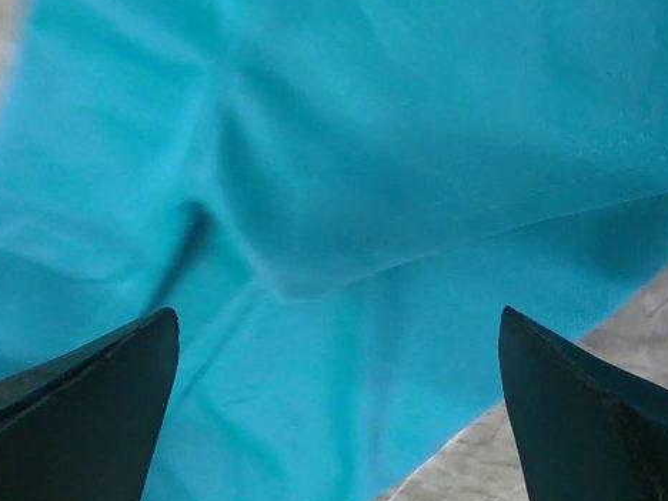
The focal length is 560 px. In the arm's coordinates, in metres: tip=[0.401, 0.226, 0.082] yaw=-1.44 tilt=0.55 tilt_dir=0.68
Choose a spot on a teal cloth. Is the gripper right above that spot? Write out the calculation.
Teal cloth: pixel (333, 136)
Going straight down, the gripper lands at: (384, 254)
Gap right in the picture ≈ -0.017 m
Gap up in the picture ≈ 0.040 m
Picture right, in the arm's axes = (cos(yaw), sin(yaw)) = (cos(-1.44), sin(-1.44)) = (0.130, -0.991)
Picture up, in the arm's axes = (-sin(yaw), cos(yaw)) = (0.991, 0.130)
Move = gap right * picture right + gap up * picture up = -0.017 * (0.130, -0.991) + 0.040 * (0.991, 0.130) = (0.037, 0.022) m
Target = tip + move = (0.401, 0.226) + (0.037, 0.022) = (0.438, 0.248) m
Length of the move = sqrt(0.037^2 + 0.022^2) = 0.043 m
Lined up (within 0.02 m)? 0.043 >= 0.02, so no
